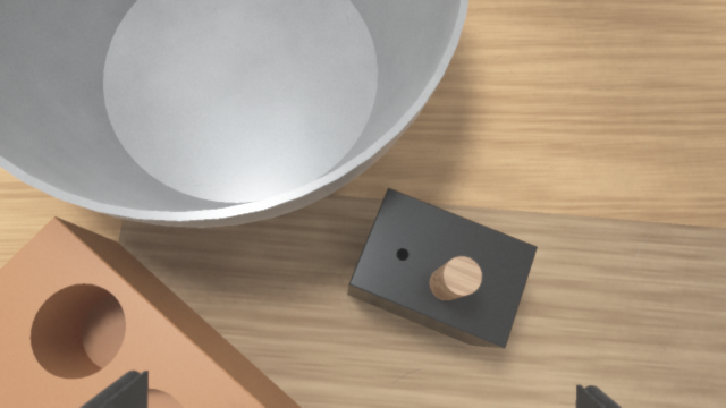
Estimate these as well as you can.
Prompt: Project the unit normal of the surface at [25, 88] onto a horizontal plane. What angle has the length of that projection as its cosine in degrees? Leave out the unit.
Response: 16

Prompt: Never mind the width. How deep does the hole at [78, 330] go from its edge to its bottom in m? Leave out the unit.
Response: 0.037

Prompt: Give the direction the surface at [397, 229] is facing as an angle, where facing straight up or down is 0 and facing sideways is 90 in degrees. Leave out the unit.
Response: 0

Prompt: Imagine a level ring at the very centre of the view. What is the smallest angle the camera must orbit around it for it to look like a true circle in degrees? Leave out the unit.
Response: 14

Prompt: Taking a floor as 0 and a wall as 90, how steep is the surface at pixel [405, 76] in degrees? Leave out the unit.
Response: 70

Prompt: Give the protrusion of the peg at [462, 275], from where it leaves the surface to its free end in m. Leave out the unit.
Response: 0.027

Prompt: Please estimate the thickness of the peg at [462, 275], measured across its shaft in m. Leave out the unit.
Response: 0.012

